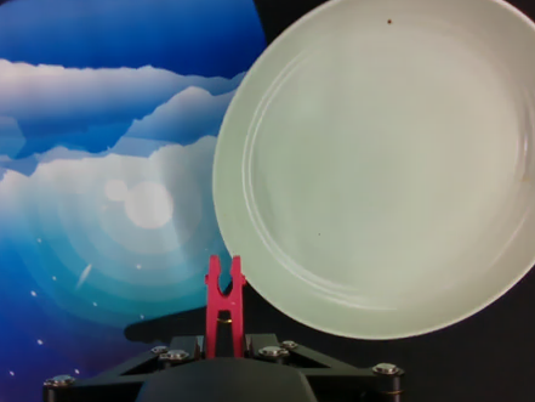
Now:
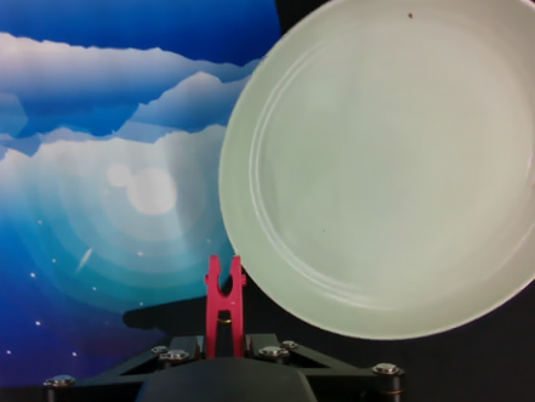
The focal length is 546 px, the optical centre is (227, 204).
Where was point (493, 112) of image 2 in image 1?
[474, 111]
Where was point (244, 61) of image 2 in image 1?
[232, 74]
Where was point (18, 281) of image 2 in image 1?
[19, 300]
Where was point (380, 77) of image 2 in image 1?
[363, 82]
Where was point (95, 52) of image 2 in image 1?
[89, 73]
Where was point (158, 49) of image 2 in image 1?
[149, 66]
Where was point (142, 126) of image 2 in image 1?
[137, 142]
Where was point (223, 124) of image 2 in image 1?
[214, 134]
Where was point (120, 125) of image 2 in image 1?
[115, 142]
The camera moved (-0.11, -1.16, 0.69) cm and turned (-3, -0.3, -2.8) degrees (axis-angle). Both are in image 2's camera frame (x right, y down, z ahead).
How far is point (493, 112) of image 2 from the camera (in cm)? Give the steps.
In image 1: (474, 111)
Lens distortion: small
Corrected for the turn = (474, 111) rotated by (3, 0.3, 2.8) degrees = (485, 94)
Shift in y = 94 − 112 = -18 px
Pixels from centre = 94 − 204 = -110 px
Depth = (focal length × move down − pixels from centre × move ahead) / shift = (546 × (-1.16) − (-110) × 0.69) / (-18) = (-633.36 − (-75.9)) / (-18) = -557.46 / (-18) = 31.0 cm
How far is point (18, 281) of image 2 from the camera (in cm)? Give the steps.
In image 1: (19, 300)
Lens distortion: small
Corrected for the turn = (19, 300) rotated by (3, 0.3, 2.8) degrees = (20, 261)
Shift in y = 261 − 281 = -20 px
Pixels from centre = 261 − 204 = 57 px
Depth = (focal length × move down − pixels from centre × move ahead) / shift = (546 × (-1.16) − 57 × 0.69) / (-20) = (-633.36 − 39.33) / (-20) = -672.69 / (-20) = 33.6 cm
